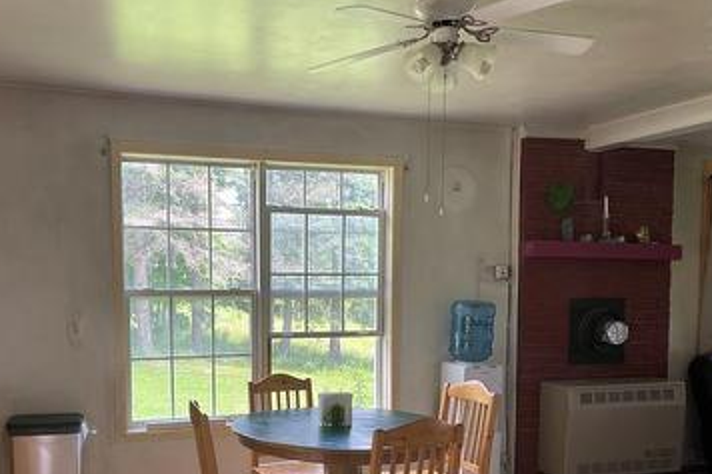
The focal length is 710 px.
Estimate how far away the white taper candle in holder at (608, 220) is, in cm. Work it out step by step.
Edges: (606, 194), (606, 241)
Real size ≈ 32.8 cm
Size in pixels = 241 − 194 = 47 px
Distance from the camera = focal length × real size ÷ size in pixels = 710 × 32.8 ÷ 47 = 495.5 cm
